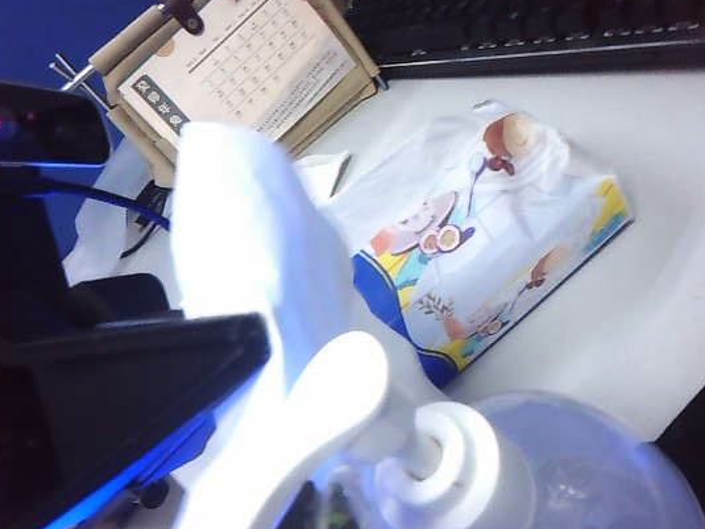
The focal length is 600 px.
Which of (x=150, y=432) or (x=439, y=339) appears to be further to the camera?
(x=439, y=339)

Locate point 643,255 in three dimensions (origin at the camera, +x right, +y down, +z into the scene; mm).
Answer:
(134, -4, 272)

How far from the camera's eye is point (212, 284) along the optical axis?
149 millimetres

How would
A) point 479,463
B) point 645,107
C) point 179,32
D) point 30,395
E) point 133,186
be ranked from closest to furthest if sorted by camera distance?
point 479,463 → point 30,395 → point 645,107 → point 179,32 → point 133,186

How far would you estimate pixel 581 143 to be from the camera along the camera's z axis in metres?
0.339

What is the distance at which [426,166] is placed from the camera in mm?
276

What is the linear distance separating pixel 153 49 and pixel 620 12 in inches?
13.54

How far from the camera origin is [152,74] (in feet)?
1.596

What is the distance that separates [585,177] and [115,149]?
56.2 cm

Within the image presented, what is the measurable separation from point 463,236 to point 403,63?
0.264 metres

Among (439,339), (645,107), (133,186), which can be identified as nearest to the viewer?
(439,339)

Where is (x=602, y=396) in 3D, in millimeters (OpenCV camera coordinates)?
(103, 54, 244)

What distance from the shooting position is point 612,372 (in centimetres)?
24.8

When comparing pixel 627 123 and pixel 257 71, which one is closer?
pixel 627 123

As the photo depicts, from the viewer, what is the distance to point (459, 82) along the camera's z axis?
450 mm

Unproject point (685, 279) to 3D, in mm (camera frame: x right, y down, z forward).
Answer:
(144, 6, 254)

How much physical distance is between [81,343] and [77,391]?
0.011 meters

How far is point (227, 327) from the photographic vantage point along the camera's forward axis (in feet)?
0.437

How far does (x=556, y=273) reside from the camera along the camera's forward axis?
0.278 m

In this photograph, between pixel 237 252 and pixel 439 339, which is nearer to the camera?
pixel 237 252

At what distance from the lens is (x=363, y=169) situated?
0.455 metres

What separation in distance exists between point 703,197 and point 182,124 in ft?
1.270

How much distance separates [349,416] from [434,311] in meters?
0.164
